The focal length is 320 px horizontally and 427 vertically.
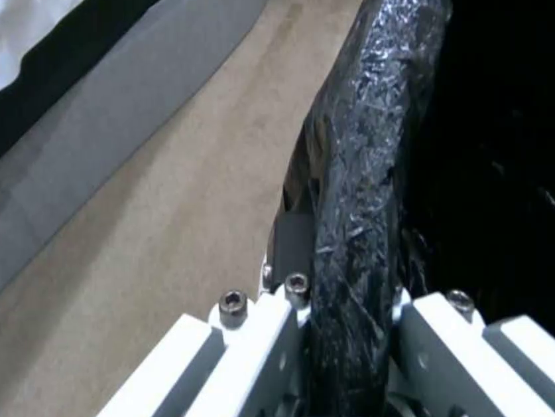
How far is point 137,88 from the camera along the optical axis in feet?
2.319

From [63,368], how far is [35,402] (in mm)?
45

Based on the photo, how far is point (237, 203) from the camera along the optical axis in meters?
0.665

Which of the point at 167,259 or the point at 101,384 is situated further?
the point at 167,259

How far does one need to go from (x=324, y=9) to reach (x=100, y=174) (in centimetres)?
76.4

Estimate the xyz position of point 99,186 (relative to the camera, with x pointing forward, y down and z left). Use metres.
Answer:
(0.697, -0.034, 0.373)

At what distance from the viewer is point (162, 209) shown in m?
0.667

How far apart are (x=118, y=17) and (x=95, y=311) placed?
41.2 centimetres

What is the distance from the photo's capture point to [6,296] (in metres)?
0.583

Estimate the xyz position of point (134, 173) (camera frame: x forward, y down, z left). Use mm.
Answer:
(719, -57, 308)

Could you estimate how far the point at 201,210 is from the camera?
0.660 metres

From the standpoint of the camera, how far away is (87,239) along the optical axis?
63.7 cm

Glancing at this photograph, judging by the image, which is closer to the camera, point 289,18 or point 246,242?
point 246,242

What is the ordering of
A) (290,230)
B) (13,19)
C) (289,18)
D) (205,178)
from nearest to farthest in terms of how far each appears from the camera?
(290,230) → (13,19) → (205,178) → (289,18)

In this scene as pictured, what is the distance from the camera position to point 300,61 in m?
0.906

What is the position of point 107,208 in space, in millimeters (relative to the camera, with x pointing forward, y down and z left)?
(673, 0, 343)

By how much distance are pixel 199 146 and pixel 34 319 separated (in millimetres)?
388

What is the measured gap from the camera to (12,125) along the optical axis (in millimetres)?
489

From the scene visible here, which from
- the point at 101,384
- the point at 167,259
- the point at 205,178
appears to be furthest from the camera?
the point at 205,178

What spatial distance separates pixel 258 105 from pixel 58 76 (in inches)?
16.38

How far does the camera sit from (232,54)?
3.083 ft

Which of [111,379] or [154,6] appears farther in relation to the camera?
[154,6]

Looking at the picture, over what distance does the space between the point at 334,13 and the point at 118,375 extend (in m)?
0.947
